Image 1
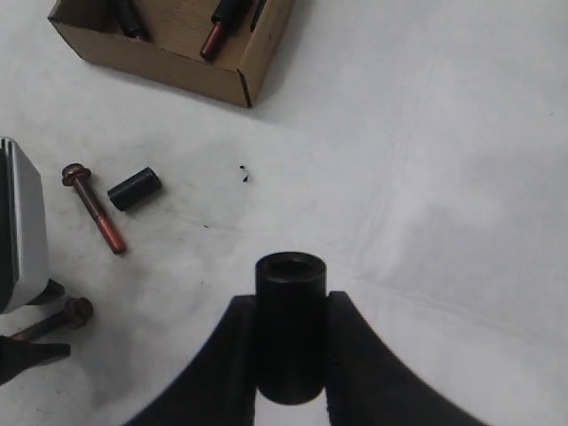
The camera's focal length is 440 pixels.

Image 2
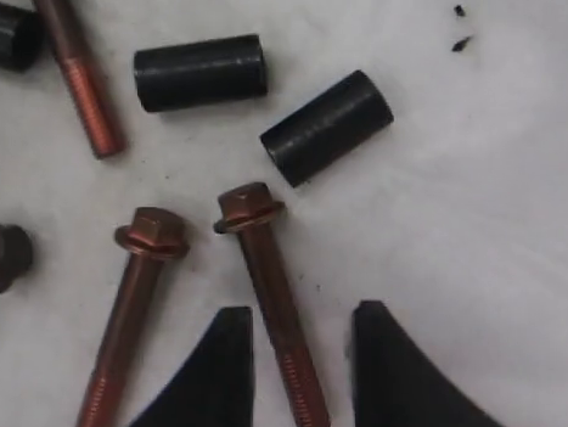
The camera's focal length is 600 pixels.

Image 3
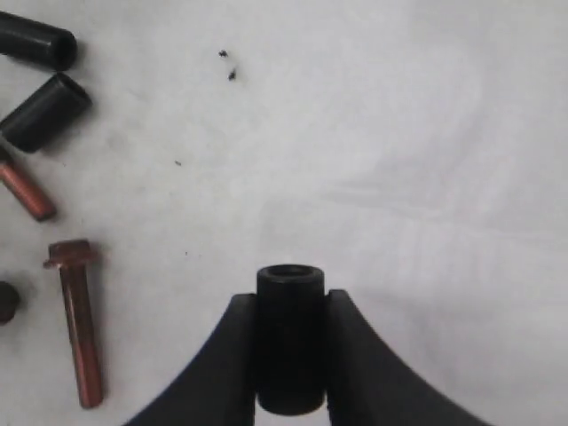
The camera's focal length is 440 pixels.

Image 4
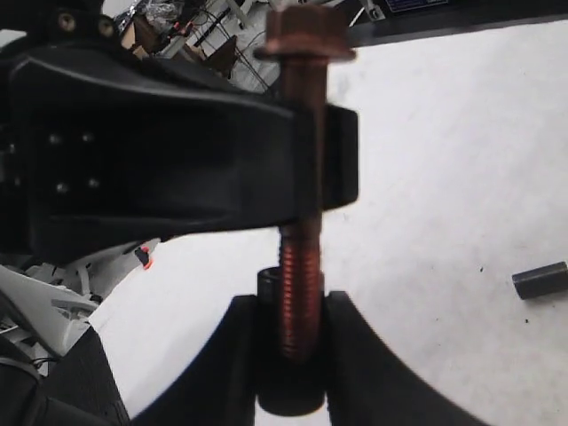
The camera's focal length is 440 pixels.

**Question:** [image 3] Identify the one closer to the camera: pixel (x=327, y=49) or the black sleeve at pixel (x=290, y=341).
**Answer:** the black sleeve at pixel (x=290, y=341)

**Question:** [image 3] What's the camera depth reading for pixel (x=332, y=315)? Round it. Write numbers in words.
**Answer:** four inches

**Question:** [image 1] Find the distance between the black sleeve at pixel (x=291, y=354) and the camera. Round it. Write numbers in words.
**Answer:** four inches

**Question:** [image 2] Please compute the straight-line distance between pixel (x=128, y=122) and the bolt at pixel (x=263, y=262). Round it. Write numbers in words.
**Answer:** two inches

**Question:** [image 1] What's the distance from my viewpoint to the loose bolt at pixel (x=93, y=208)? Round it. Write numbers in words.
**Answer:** twelve inches

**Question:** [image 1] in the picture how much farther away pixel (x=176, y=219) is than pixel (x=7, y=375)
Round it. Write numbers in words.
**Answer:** four inches

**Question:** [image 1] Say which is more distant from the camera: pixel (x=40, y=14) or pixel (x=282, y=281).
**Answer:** pixel (x=40, y=14)

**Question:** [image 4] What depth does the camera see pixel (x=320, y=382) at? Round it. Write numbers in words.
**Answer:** four inches

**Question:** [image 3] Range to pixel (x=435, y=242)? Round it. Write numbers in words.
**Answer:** seven inches

